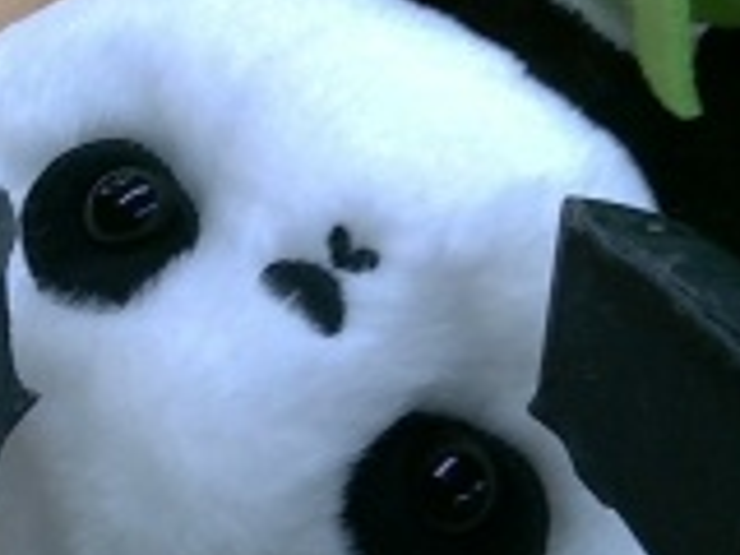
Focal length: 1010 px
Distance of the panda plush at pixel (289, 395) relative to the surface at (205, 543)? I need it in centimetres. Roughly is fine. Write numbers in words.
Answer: two centimetres
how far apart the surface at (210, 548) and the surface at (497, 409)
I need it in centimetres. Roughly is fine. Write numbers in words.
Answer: four centimetres
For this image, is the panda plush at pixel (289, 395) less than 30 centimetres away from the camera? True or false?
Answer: true
